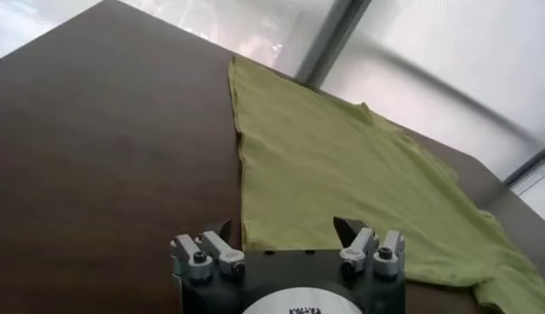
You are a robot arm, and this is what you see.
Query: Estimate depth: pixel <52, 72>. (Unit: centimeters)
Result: 30.9 cm.
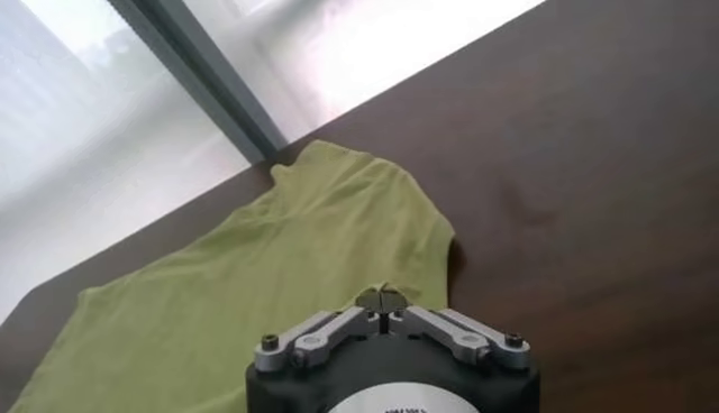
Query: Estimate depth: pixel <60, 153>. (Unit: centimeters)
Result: 74.8 cm.
